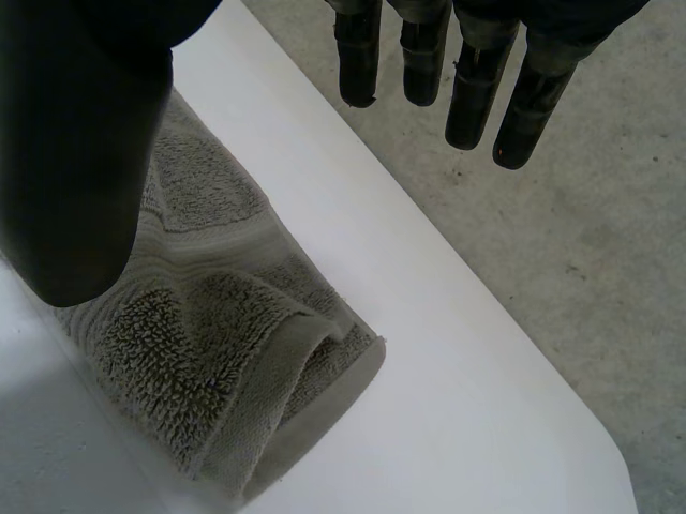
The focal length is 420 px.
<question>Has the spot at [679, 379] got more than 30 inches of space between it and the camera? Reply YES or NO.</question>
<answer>NO.</answer>
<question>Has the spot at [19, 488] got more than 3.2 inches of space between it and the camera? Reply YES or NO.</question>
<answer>YES.</answer>
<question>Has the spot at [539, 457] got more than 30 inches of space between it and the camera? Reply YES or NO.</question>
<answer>NO.</answer>
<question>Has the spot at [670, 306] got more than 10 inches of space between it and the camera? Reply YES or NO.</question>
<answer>YES.</answer>
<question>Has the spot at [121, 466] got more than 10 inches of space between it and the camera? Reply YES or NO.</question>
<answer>NO.</answer>
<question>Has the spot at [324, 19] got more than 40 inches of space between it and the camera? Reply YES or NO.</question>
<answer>NO.</answer>
